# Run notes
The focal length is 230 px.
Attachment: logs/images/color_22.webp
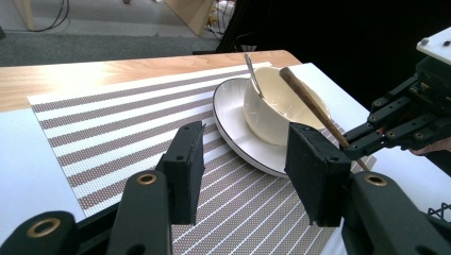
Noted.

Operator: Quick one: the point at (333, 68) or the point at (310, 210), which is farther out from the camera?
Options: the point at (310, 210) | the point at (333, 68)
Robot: the point at (333, 68)
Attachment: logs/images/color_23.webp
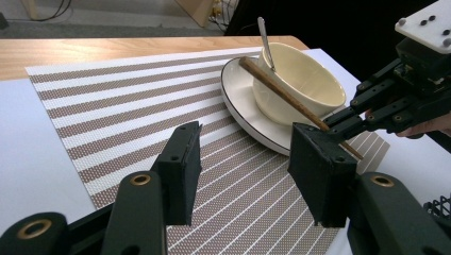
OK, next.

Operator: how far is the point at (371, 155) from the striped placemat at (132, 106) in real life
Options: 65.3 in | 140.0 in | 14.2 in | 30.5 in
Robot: 14.2 in
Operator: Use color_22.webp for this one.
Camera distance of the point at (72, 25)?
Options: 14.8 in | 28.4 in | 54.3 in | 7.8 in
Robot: 54.3 in
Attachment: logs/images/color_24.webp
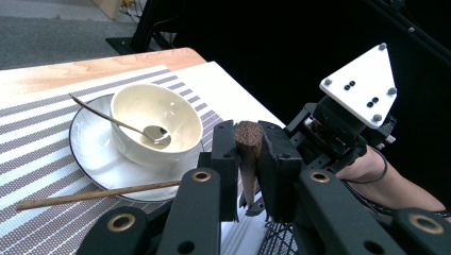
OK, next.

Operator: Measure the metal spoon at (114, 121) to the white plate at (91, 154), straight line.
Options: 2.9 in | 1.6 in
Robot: 2.9 in
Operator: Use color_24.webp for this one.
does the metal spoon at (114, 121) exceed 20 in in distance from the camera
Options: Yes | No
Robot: No
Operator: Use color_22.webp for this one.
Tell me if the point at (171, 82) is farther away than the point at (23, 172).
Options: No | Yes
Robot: Yes
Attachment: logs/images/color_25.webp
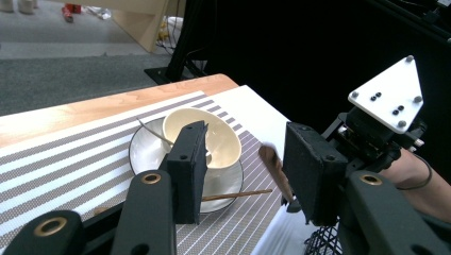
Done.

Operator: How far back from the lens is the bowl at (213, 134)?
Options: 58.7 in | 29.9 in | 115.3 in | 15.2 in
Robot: 15.2 in
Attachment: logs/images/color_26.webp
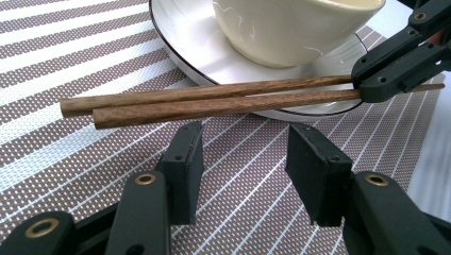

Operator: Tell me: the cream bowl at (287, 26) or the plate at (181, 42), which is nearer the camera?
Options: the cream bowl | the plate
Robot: the cream bowl
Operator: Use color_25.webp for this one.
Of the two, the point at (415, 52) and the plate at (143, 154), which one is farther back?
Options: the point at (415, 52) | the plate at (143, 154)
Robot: the point at (415, 52)
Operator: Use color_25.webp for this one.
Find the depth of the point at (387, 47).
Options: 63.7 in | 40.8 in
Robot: 40.8 in
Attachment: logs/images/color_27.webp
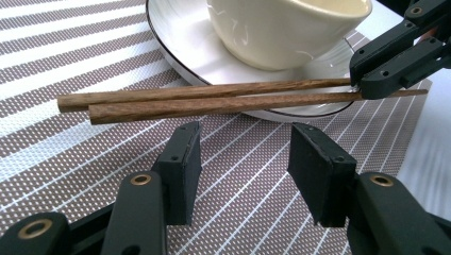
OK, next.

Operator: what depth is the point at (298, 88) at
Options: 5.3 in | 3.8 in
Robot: 5.3 in
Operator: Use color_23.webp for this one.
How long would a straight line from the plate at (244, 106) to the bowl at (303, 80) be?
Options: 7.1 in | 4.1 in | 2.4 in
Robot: 4.1 in
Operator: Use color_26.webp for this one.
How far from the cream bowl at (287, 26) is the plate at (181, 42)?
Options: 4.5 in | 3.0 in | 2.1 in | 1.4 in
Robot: 3.0 in
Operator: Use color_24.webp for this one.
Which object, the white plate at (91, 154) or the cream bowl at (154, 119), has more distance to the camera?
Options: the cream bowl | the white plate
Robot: the cream bowl
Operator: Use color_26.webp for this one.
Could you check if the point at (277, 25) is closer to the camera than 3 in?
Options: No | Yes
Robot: No
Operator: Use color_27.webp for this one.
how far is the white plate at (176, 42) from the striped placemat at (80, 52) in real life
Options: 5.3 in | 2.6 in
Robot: 2.6 in
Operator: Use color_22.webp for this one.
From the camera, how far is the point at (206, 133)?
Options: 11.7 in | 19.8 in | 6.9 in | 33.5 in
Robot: 11.7 in
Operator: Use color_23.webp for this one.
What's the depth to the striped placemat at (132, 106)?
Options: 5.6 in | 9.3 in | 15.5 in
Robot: 9.3 in
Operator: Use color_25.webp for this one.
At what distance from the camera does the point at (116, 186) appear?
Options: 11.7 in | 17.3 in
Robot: 11.7 in
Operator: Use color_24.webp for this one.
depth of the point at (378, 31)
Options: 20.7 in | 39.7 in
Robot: 39.7 in
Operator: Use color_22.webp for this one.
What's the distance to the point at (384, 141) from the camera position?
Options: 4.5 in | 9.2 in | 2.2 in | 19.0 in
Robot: 9.2 in
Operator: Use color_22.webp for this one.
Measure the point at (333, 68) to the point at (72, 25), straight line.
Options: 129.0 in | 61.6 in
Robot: 61.6 in
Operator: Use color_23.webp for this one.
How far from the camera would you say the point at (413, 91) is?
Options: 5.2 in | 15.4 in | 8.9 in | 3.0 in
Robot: 8.9 in
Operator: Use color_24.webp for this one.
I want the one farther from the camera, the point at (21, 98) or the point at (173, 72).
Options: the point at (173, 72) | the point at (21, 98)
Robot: the point at (173, 72)
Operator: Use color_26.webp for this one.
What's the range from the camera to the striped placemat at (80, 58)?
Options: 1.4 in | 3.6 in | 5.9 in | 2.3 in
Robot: 5.9 in
